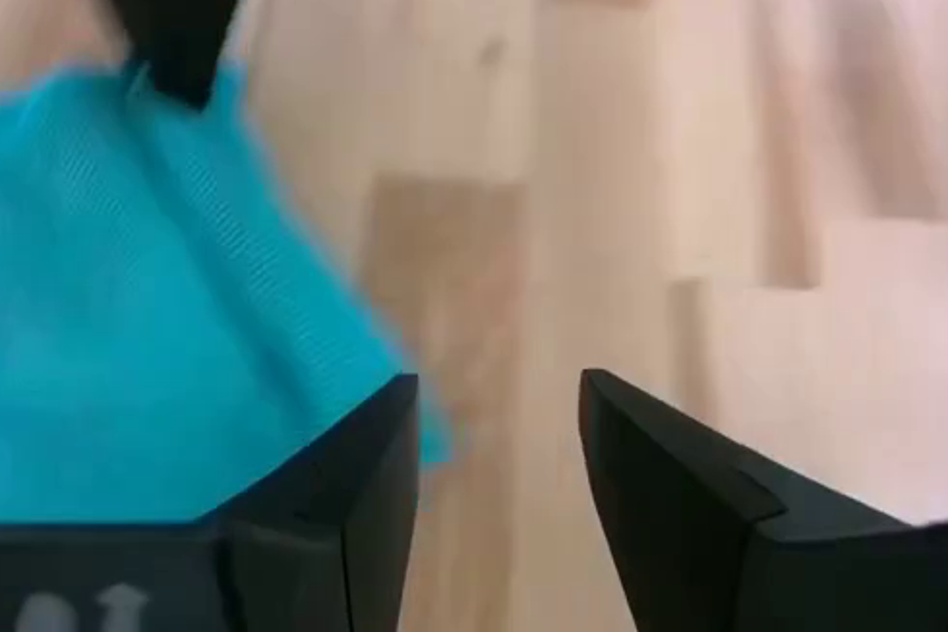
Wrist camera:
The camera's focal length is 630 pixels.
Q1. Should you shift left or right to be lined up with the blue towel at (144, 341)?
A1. left

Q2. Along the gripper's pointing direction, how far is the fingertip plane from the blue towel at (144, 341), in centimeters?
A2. roughly 5.7 centimeters

